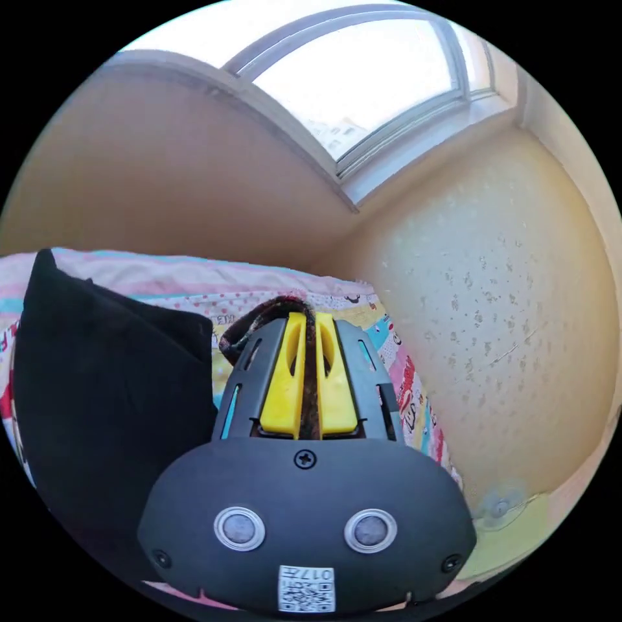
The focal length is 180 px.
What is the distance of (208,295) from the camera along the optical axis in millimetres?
326

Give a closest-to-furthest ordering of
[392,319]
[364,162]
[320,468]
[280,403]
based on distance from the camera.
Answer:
[320,468]
[280,403]
[364,162]
[392,319]

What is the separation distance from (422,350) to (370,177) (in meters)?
1.054

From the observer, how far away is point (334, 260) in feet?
3.919

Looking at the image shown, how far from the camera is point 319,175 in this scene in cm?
63.1

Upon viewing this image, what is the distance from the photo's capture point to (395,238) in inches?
38.97

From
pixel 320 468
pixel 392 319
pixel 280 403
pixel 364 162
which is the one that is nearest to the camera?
pixel 320 468

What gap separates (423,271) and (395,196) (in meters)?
0.488

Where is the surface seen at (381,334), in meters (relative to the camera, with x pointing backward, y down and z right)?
(-0.844, 0.085, 0.333)

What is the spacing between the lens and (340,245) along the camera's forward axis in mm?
1159

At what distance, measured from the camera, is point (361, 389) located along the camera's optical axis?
0.242ft

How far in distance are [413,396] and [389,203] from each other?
1.109 meters

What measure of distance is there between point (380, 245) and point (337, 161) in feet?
1.870

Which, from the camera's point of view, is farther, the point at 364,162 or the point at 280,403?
the point at 364,162

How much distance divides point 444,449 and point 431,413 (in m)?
0.349

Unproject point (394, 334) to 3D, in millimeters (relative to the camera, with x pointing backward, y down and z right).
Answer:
(-1010, 100, 477)

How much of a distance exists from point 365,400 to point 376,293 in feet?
3.651

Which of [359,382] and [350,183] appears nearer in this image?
[359,382]

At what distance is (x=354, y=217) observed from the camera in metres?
0.969

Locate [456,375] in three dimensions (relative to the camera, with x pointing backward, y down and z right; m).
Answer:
(-0.912, 0.369, 0.908)

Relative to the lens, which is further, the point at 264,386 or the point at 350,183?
the point at 350,183

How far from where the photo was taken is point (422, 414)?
2.562ft

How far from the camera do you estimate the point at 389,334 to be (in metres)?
0.942
